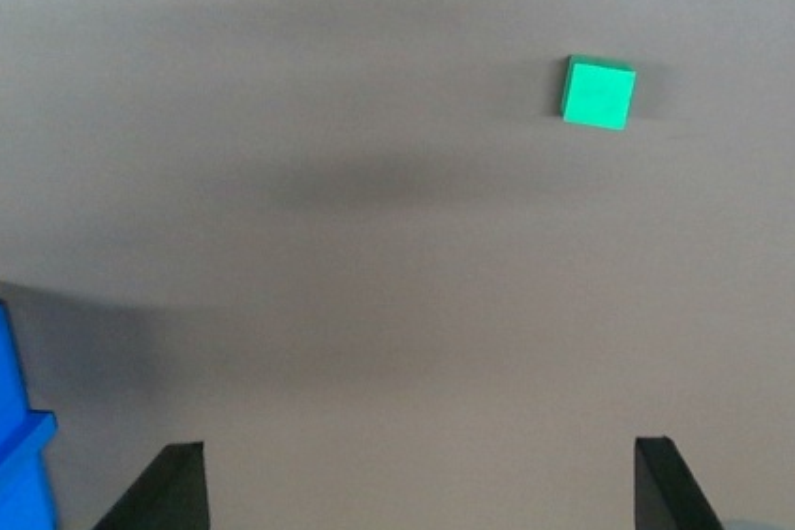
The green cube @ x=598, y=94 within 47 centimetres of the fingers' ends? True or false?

True

